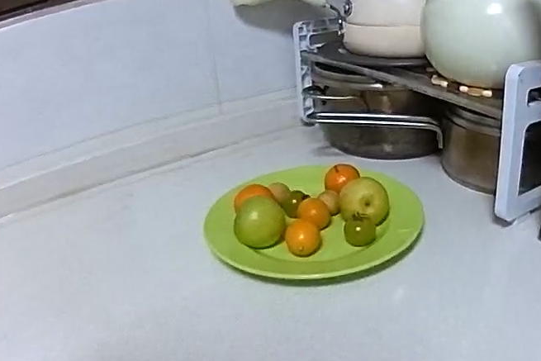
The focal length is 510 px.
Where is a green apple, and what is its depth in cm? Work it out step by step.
Pixel: (259, 223)
Edges: (252, 247), (268, 197)
Size in pixels = √((268 − 252)² + (247 − 197)²) = 52 px
Physical size ≈ 4.8 cm
Distance from the camera = focal length × physical size ÷ size in pixels = 510 × 4.8 ÷ 52 = 47.1 cm
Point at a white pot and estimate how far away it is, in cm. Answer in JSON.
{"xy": [484, 18], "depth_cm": 43.5}
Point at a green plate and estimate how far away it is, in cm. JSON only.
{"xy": [337, 260], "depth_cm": 45.7}
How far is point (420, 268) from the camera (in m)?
0.457
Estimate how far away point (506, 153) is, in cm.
45.4
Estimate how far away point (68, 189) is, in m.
0.629
